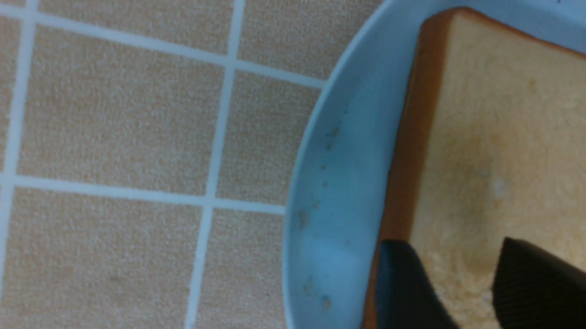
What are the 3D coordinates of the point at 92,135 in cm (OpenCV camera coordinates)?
(-5.3, -0.9, 10.8)

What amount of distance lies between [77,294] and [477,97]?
0.125 meters

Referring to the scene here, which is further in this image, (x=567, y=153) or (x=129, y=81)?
(x=567, y=153)

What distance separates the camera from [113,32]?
108 mm

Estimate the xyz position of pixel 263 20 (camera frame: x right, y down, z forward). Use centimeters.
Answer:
(-0.9, -4.4, 12.0)

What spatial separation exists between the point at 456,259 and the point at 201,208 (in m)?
0.077

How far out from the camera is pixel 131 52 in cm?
11.0

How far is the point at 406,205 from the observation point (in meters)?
0.120

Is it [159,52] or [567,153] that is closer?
[159,52]

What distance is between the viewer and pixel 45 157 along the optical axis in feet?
0.346

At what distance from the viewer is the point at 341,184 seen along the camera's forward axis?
0.410 feet

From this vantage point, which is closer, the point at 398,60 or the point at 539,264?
the point at 539,264

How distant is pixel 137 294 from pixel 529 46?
0.452 ft

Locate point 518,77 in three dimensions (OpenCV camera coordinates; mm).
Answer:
(68, -28, 127)

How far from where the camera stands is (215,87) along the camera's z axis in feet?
0.386

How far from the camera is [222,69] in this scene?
118 mm

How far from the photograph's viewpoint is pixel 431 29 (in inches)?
4.75

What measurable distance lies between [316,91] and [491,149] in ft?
0.182

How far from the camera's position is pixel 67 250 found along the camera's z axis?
0.358 ft

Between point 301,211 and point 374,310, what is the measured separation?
0.038 metres

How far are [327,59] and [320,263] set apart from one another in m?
0.063
